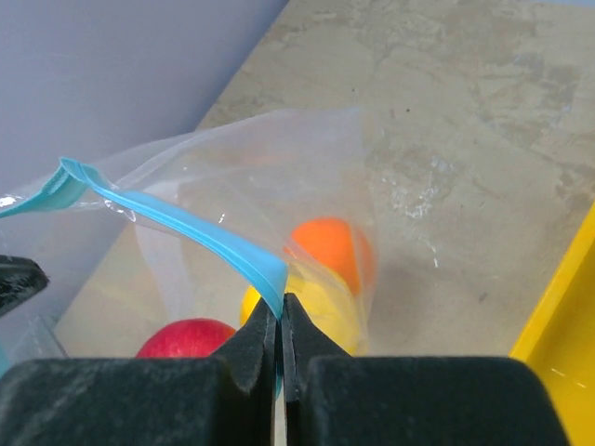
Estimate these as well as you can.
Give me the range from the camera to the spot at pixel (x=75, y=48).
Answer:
Roughly 19.2 inches from the viewpoint.
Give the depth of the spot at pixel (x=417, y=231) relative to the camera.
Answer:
Its depth is about 16.7 inches.
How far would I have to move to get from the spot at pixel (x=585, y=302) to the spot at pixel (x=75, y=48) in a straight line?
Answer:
I get 23.8 inches.
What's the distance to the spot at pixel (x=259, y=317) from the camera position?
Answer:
About 4.4 inches.
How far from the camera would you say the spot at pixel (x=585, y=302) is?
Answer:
Close to 13.4 inches.
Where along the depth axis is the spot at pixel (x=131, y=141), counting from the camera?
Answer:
It's 23.3 inches away.
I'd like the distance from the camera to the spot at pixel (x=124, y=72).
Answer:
Close to 21.3 inches.
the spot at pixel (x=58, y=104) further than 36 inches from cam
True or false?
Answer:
False.
